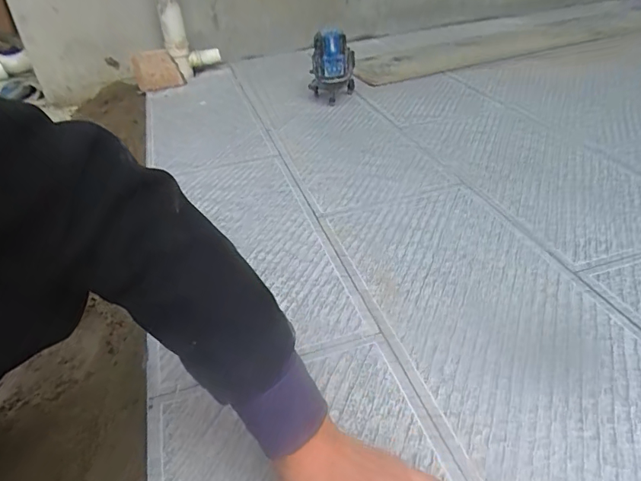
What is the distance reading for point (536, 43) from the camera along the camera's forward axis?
149.5 centimetres

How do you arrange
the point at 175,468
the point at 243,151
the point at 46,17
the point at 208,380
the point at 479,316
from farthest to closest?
the point at 46,17, the point at 243,151, the point at 479,316, the point at 175,468, the point at 208,380

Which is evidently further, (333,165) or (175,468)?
(333,165)

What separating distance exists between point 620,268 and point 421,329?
0.323 m

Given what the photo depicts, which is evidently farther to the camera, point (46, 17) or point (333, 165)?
point (46, 17)

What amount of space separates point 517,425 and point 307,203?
53.9 centimetres

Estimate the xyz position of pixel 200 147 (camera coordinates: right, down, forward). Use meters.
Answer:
(-0.314, -0.244, 1.251)

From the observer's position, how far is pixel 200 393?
568 mm

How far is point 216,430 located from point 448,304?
35.1cm

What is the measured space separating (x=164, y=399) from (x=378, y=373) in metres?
0.259

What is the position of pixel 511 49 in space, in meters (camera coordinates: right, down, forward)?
(0.602, -0.602, 1.506)

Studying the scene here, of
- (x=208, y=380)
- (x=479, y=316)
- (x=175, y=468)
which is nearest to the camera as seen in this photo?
(x=208, y=380)

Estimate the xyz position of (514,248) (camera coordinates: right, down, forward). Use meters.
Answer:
(0.309, 0.013, 0.760)

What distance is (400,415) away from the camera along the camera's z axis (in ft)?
1.741

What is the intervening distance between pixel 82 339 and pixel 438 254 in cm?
57.2

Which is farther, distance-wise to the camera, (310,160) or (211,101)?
(211,101)

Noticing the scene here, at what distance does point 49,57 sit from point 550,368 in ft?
5.912

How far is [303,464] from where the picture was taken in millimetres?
382

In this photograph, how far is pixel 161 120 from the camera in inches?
54.02

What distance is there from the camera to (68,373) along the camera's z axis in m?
0.706

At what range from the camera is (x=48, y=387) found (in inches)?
27.21

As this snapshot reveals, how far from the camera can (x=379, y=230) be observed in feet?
2.691

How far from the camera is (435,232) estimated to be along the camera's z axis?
821 mm
